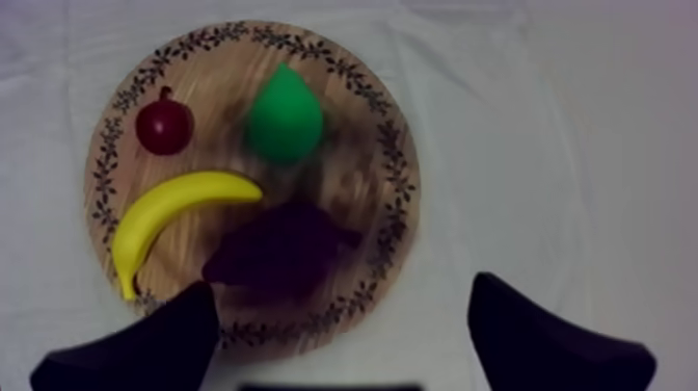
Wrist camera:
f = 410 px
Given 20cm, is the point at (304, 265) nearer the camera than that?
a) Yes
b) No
b

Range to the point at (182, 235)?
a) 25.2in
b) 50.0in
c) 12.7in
c

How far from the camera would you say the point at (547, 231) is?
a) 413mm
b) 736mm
a

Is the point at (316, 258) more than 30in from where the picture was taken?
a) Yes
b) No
b

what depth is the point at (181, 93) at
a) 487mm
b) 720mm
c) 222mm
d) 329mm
d

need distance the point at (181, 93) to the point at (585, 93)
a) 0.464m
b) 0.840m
a

